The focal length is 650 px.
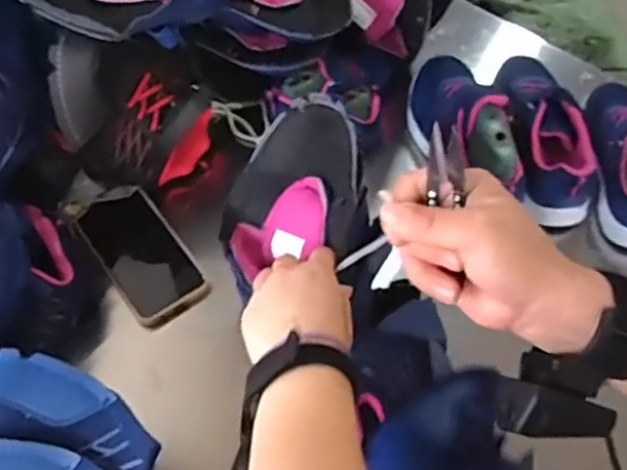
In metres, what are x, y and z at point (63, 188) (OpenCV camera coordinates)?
(-0.263, -0.049, 0.704)

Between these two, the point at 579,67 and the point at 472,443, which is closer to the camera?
the point at 472,443

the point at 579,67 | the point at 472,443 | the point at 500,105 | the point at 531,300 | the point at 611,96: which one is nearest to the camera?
the point at 531,300

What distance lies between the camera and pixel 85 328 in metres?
0.638

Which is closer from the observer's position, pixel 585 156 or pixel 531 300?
pixel 531 300

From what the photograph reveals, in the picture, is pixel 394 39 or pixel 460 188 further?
pixel 394 39

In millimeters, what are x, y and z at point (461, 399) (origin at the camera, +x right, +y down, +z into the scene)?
(98, 109, 427)

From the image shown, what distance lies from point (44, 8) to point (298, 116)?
0.240 m

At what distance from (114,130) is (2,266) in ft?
0.608

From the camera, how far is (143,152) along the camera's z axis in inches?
27.10

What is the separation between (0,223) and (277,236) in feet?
0.785

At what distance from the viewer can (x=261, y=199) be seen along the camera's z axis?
58.9 centimetres

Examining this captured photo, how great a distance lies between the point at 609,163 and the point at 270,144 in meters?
0.376

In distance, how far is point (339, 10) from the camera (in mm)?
715

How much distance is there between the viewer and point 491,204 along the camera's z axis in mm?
332

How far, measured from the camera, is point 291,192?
1.807 feet

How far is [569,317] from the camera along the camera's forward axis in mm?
332

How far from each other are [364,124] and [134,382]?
365mm

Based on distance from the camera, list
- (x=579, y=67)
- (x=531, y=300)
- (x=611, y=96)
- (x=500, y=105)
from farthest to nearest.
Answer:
(x=579, y=67) → (x=611, y=96) → (x=500, y=105) → (x=531, y=300)

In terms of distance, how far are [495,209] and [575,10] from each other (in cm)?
127.7

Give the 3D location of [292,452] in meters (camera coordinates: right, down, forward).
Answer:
(-0.009, 0.098, 0.295)

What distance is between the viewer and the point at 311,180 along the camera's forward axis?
0.538 metres

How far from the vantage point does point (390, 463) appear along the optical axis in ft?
1.330
